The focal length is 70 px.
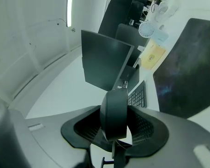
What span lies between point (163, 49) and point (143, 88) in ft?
0.585

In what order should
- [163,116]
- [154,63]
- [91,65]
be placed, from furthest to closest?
[91,65], [154,63], [163,116]

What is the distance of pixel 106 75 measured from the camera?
0.523 meters

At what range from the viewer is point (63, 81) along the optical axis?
1793mm

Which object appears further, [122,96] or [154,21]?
[154,21]

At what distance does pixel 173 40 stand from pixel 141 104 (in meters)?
0.268

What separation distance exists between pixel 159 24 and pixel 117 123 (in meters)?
0.478

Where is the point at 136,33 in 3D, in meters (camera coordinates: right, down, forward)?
(0.222, -0.359, 0.380)

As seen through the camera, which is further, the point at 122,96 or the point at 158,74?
the point at 158,74

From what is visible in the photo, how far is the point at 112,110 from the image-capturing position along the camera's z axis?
8.8 centimetres

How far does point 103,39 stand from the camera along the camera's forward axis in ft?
1.037

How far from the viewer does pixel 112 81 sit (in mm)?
543

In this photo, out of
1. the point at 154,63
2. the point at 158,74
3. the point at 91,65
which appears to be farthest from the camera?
the point at 91,65

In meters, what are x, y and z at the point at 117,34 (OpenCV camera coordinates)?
(0.080, -0.352, 0.419)

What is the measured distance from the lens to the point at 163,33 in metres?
0.179

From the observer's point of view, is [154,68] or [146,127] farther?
[154,68]

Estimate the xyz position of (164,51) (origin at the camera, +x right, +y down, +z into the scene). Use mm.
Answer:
(222, -113, 184)

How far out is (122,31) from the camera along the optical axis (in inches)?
15.48

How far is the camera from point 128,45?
296 mm

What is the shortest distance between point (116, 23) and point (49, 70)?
7.677 ft

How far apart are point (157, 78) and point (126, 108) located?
0.199 meters

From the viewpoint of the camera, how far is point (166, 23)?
170mm

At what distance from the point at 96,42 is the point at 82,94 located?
4.904 ft
